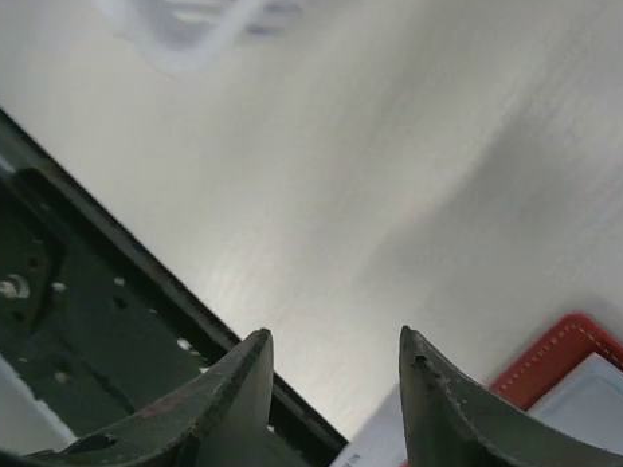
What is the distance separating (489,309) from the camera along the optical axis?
6.48 inches

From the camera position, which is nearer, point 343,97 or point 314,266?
point 343,97

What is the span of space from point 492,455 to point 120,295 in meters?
0.22

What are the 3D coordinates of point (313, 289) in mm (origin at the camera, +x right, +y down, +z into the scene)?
(1, 21, 199)

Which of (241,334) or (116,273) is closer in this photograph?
(241,334)

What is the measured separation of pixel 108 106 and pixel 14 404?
0.698 feet

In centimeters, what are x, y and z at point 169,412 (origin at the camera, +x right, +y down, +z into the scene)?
(-2.3, 3.0, 8.7)

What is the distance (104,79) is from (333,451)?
18.3 cm

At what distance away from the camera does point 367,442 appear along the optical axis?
20.2 centimetres

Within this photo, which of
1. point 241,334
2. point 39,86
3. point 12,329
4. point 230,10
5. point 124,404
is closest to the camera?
point 230,10

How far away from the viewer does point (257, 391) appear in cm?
11.5

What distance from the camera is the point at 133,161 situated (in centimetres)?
23.1

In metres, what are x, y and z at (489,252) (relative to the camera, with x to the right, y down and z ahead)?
(0.056, 0.006, 0.161)

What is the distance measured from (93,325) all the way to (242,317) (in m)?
0.10

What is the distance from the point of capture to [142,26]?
0.516ft

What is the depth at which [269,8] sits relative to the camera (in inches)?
6.46

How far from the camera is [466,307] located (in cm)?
16.9

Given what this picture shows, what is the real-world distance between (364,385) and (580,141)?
0.375 feet

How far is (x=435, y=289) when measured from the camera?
0.567 ft

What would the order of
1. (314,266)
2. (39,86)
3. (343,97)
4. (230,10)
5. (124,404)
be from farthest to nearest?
1. (124,404)
2. (39,86)
3. (314,266)
4. (343,97)
5. (230,10)

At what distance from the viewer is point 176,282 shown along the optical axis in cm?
23.9

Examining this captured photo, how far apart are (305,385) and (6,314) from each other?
190 millimetres

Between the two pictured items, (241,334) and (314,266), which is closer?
(314,266)
